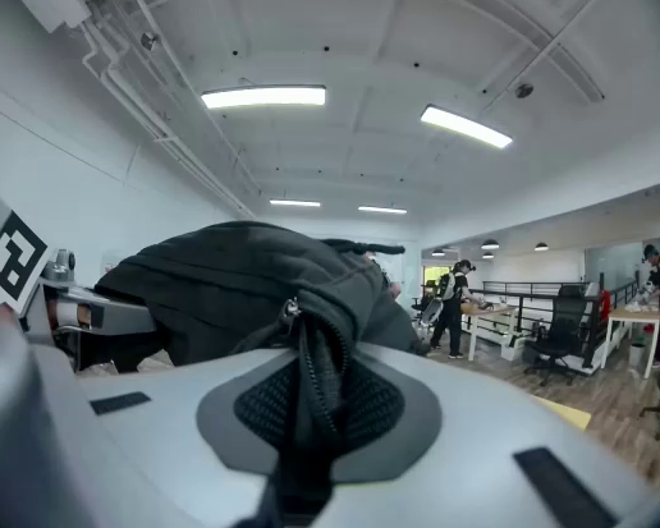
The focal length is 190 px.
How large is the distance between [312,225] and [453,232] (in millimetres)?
3690

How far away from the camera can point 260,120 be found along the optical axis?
261.9 cm

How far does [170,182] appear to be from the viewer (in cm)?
246.9

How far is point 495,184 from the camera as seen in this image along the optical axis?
278.4 centimetres

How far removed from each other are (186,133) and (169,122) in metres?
0.405

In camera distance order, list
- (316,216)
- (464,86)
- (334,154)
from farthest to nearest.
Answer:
(316,216) > (334,154) > (464,86)

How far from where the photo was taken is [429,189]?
15.334ft

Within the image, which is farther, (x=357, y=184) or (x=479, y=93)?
(x=357, y=184)

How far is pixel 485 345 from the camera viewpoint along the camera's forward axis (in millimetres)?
2795

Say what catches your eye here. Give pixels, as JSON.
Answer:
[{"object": "backpack", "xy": [305, 350]}]

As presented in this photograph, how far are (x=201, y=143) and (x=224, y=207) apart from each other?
1.668 metres

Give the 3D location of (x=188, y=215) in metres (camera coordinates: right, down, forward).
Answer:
(-2.656, -0.863, 3.054)

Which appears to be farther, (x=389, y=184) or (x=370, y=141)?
(x=389, y=184)

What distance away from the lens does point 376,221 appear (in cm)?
543.4

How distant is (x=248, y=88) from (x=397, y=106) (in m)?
2.123

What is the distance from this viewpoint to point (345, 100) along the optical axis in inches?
86.15

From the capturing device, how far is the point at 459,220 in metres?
3.904

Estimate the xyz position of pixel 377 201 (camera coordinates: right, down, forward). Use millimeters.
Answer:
(1403, -1809, 5310)
